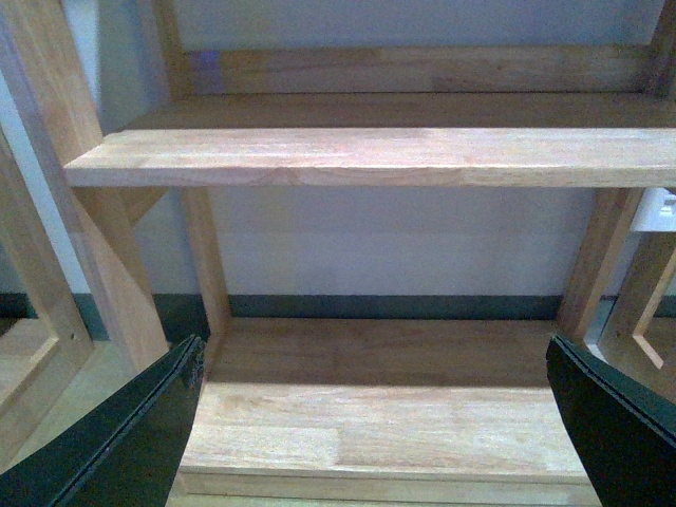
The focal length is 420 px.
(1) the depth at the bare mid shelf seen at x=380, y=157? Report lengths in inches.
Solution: 13.7 inches
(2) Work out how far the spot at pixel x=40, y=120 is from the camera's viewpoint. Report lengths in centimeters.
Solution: 32.6 centimeters
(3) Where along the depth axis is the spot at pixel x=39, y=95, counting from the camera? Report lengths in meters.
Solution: 0.321 meters
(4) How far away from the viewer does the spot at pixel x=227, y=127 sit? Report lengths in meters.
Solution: 0.441 meters
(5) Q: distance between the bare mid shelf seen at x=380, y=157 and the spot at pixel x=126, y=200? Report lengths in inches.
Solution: 10.3 inches
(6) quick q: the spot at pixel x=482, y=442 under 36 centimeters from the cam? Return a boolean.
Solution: false
